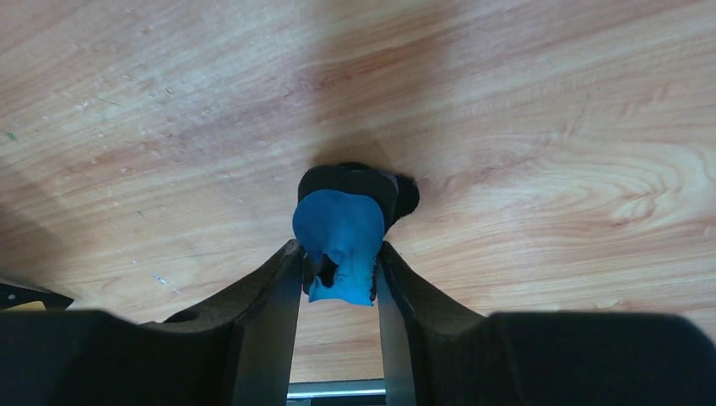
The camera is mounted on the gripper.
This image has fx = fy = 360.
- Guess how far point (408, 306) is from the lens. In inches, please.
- 3.3 in
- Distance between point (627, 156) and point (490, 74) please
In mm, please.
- 59 mm
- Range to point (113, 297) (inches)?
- 9.3 in
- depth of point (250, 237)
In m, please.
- 0.175 m
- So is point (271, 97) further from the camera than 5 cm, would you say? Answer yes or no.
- yes
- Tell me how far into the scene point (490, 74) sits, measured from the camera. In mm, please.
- 106 mm
